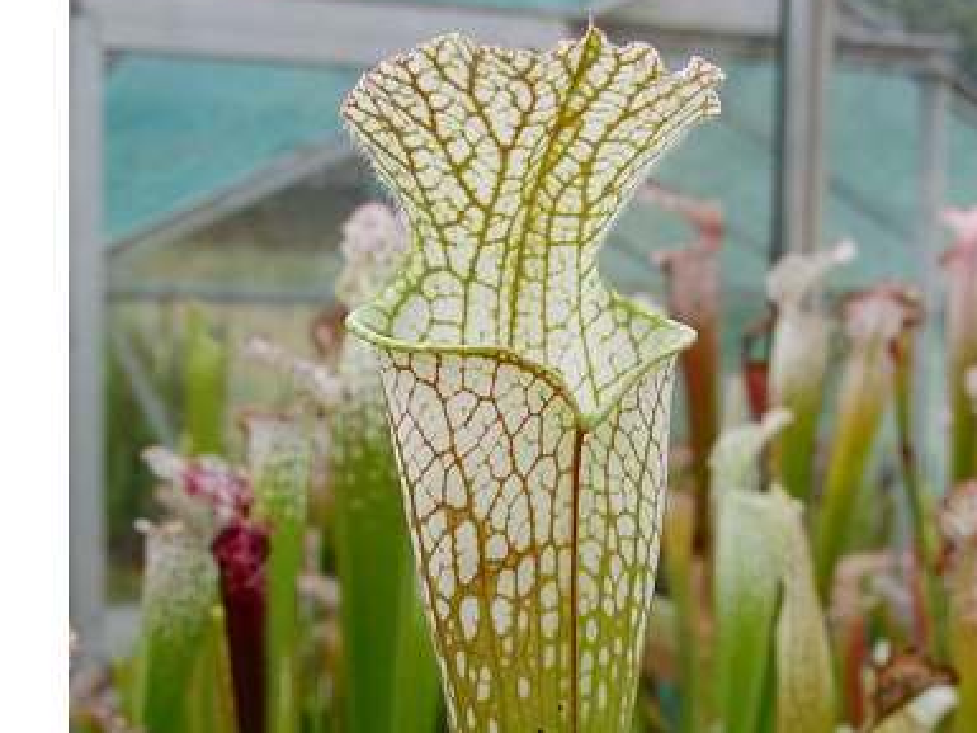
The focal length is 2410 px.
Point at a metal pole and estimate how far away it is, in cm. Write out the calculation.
Pixel: (90, 338)
Edge pixels: (79, 13), (90, 663)
Size in the image = √((90 − 79)² + (663 − 13)²) = 650 px
True size ≈ 90.0 cm
Distance from the camera = focal length × true size / size in the image = 2410 × 90.0 / 650 = 333.7 cm
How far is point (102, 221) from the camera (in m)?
3.39
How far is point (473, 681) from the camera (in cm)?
172.9
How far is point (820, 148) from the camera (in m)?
3.65
